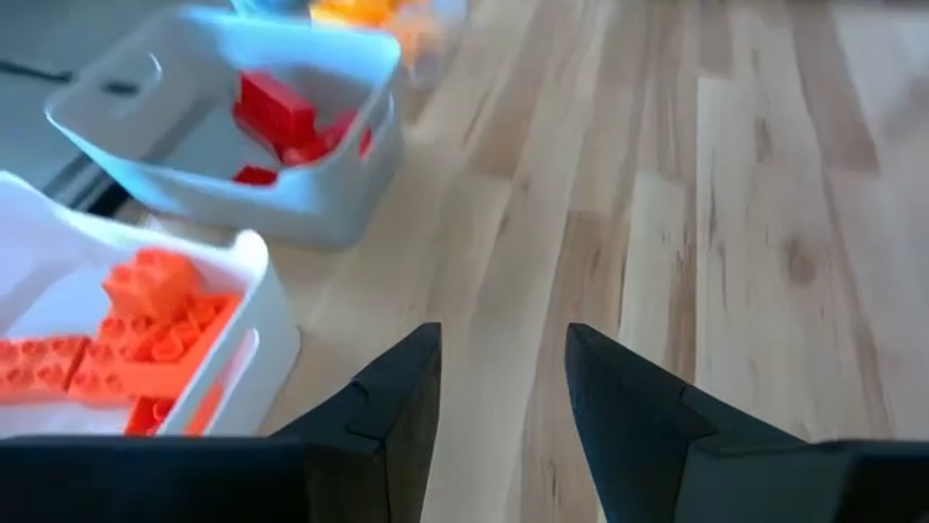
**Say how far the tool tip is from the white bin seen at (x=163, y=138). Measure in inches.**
~14.5 inches

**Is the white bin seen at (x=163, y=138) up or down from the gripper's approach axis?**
up

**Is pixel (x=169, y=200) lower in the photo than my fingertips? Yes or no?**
no

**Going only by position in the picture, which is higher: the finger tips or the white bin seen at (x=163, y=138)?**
the white bin seen at (x=163, y=138)

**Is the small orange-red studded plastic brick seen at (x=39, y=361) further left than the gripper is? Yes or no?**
yes

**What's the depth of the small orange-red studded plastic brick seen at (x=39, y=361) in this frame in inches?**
~9.8 inches

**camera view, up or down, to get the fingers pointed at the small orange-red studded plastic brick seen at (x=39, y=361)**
down

